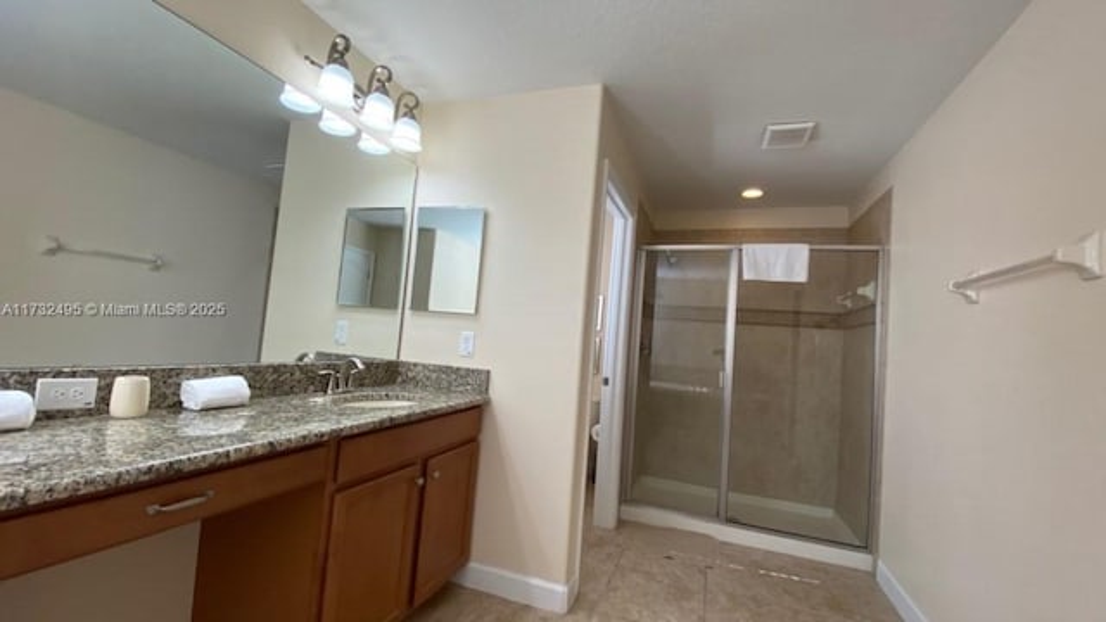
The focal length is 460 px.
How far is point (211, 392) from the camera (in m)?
1.422
